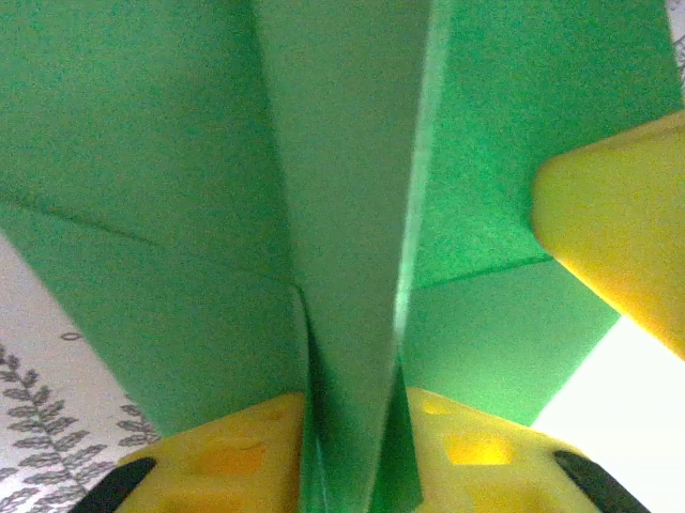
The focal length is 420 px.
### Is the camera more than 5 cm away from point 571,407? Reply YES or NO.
YES

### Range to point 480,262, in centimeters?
Approximately 9 cm

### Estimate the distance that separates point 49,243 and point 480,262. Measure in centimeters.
Approximately 8 cm

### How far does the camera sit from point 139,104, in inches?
Approximately 3 in

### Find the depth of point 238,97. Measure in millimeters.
Approximately 75 mm

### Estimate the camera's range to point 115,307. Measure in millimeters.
Approximately 79 mm

